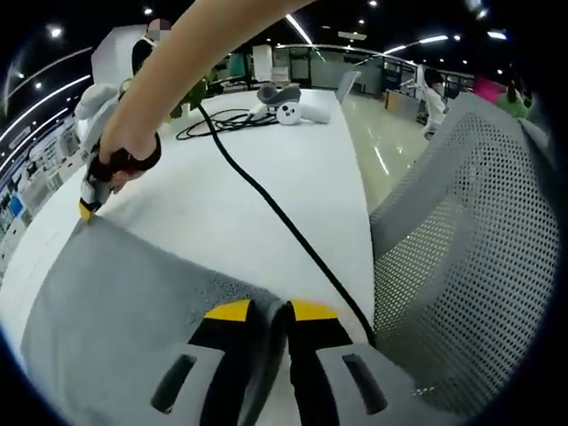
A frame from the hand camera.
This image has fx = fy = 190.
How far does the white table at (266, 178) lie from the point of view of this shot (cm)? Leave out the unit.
24.9
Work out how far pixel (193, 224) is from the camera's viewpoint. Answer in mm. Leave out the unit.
191
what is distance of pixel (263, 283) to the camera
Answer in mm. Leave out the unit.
140
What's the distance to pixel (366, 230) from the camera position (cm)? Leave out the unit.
17.4
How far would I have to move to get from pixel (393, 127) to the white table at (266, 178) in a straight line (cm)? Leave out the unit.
415.0
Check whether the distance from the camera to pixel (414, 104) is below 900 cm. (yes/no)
Yes.
